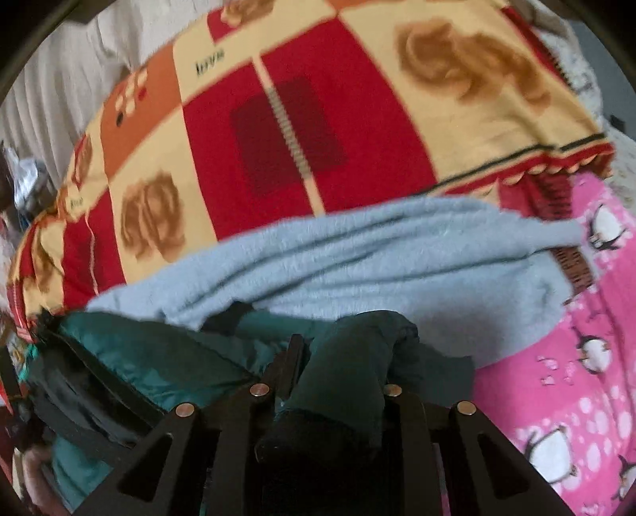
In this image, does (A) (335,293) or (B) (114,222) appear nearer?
(A) (335,293)

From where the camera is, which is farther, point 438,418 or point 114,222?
point 114,222

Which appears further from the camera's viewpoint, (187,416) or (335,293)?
(335,293)

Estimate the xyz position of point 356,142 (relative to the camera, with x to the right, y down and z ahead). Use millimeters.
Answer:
(39, -152, 235)

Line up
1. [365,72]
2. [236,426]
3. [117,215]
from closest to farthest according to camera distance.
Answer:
[236,426], [365,72], [117,215]

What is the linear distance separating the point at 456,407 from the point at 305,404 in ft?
0.17

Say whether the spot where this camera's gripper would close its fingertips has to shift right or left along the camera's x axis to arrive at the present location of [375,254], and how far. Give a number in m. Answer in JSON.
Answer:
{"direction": "right", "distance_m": 0.053}

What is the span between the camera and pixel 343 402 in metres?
0.07

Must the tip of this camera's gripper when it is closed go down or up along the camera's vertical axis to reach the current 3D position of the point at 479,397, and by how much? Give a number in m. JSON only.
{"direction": "down", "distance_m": 0.045}

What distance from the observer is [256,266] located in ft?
0.86

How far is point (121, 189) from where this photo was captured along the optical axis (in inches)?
13.28

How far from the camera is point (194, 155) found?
280mm

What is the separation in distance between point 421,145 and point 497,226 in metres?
0.12

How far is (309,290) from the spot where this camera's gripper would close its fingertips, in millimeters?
132

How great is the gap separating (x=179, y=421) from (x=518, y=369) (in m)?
0.21

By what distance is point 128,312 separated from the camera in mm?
315

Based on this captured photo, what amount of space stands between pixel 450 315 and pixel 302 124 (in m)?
0.25

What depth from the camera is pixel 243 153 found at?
0.873ft

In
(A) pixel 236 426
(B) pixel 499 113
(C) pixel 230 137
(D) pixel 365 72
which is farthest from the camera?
(C) pixel 230 137

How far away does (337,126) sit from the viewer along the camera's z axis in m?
0.23

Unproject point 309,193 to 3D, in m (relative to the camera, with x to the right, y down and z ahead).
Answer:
(-0.012, -0.099, 0.263)

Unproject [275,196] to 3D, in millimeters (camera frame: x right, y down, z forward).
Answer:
(-52, -100, 272)

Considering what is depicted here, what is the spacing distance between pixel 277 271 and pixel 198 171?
0.19 m

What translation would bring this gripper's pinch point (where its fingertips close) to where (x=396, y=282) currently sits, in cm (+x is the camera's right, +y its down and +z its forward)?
(7.1, -3.6, 9.6)

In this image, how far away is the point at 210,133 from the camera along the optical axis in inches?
10.54

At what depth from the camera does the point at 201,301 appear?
27.9 centimetres

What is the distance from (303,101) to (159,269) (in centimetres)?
33.3
